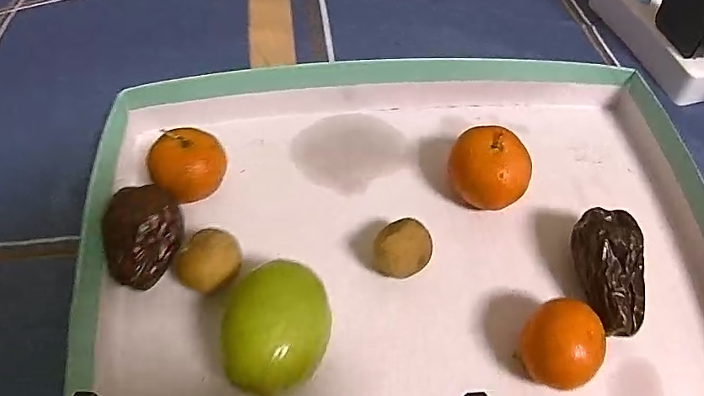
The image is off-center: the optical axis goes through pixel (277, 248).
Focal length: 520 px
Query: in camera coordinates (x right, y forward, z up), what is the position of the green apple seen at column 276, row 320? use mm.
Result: [0, 170, -20]
